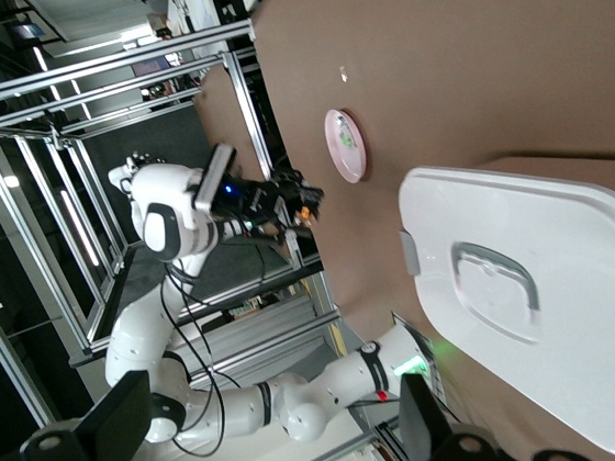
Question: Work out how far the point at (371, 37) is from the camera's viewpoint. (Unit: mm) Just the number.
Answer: 767

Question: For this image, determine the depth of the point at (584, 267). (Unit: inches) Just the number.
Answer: 12.3

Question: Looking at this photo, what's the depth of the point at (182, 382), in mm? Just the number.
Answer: 823

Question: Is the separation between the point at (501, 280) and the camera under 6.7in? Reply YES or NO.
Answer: NO

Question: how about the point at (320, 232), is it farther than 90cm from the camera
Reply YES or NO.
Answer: YES

